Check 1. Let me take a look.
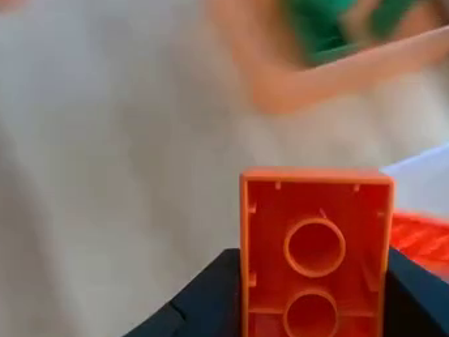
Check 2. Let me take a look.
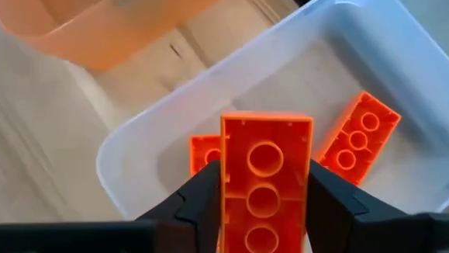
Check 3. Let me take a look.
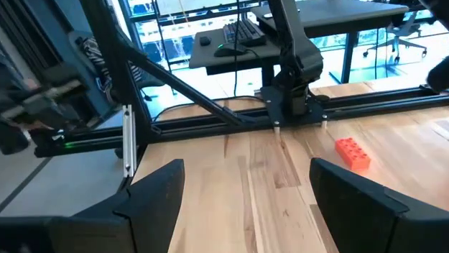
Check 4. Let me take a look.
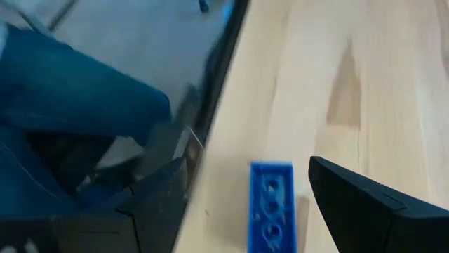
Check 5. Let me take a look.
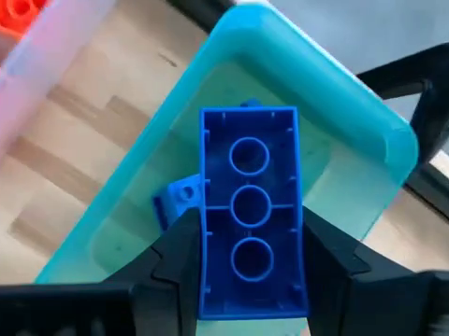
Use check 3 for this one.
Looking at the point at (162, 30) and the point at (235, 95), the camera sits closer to the point at (235, 95).
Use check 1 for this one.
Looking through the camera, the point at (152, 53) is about 29 cm away.
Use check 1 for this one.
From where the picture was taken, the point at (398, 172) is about 28 cm away.
